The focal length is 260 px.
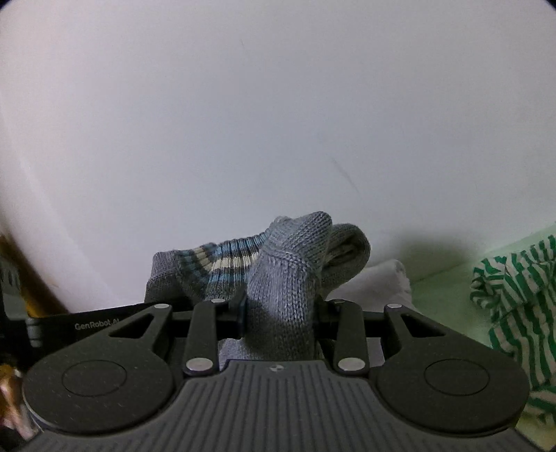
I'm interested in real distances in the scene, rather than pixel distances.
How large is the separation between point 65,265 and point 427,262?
3.936ft

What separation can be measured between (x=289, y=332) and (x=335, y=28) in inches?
11.36

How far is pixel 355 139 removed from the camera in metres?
0.283

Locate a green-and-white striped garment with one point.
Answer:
[514,306]

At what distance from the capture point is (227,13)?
229 mm

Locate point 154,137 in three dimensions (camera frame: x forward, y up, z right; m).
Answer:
(0.358, 0.137, -0.194)

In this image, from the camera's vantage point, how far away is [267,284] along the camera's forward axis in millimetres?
113

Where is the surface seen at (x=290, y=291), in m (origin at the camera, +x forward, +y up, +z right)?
(0.105, -0.028, 0.005)

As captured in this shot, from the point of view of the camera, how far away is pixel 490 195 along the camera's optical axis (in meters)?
0.254

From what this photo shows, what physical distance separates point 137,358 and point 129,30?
0.428 m

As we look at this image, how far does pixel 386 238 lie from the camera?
34.0 cm

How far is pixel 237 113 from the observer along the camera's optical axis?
30.5 centimetres

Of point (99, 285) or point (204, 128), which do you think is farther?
point (99, 285)

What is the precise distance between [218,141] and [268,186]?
94mm

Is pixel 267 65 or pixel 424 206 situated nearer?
pixel 267 65

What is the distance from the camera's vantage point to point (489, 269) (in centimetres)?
24.5

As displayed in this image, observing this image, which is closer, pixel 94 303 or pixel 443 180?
pixel 443 180

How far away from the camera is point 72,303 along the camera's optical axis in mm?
1071
